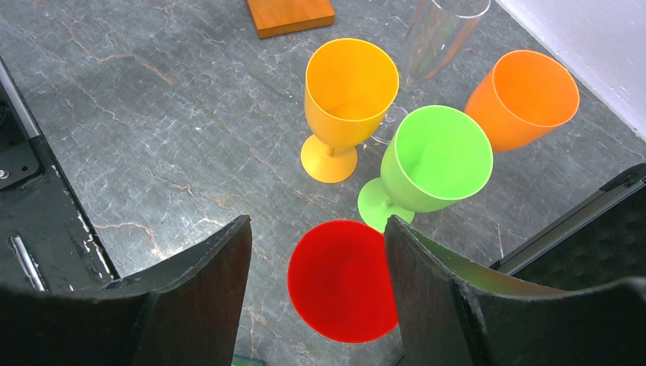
Measured from the camera, is pixel [315, 148] farther than pixel [340, 262]? Return a boolean. true
Let me check the distance from pixel [36, 126] to pixel [126, 240]. Reply in plain English. roughly 0.193 meters
Is the separation between pixel [36, 126] and the camera under 0.2 meters? Return a boolean. false
How far apart, point to point, are pixel [576, 89] and pixel [315, 148]? Reply in plain English. It comes to 0.279 meters.
For this image, determine the depth of pixel [576, 89]. Reply in plain English. Its depth is about 0.300 meters.
Find the distance between pixel [553, 245] and the camera. Reply in plain English. The camera is 0.298 meters from pixel [553, 245].
